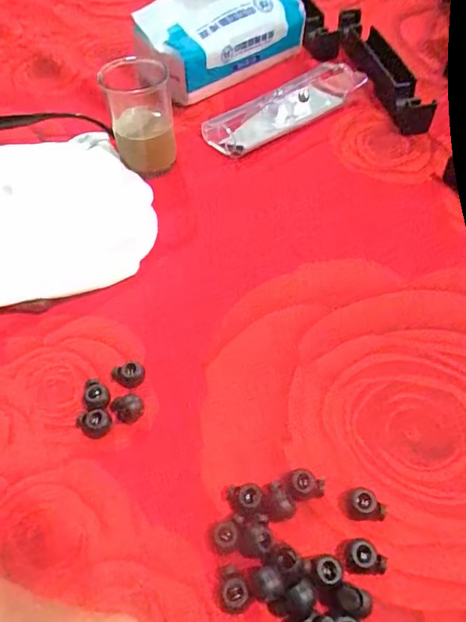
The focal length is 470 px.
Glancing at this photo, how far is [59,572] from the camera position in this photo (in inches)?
9.19

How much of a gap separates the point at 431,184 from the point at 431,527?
260 mm

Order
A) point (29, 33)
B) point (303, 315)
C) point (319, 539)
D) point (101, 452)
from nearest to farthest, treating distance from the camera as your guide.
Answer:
1. point (319, 539)
2. point (101, 452)
3. point (303, 315)
4. point (29, 33)

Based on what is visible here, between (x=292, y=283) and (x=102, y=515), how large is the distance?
188 mm

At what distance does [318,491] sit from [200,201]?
0.238 metres

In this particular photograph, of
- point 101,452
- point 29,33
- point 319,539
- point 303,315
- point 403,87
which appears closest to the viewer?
point 319,539

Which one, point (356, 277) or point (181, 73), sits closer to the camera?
point (356, 277)

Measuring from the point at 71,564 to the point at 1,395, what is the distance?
0.112m

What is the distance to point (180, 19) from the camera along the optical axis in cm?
44.3

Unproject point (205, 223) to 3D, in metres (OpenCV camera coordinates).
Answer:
(-0.021, -0.068, 0.369)

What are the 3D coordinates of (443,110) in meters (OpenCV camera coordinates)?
(0.193, -0.183, 0.436)

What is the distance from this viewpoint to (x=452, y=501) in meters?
0.248

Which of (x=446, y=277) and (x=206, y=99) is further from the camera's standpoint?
(x=206, y=99)

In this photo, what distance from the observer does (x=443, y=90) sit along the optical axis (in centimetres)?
45.9

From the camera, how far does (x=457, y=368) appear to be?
28.8cm

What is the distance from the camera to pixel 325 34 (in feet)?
1.611

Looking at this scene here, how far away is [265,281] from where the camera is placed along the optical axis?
33.4cm

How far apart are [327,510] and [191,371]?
113 millimetres

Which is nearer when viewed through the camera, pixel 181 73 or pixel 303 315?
pixel 303 315

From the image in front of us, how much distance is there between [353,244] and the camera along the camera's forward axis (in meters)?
0.350

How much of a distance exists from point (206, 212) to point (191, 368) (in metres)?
0.138

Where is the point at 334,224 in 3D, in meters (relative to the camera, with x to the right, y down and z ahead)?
(0.078, -0.066, 0.362)

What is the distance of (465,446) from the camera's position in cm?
26.3
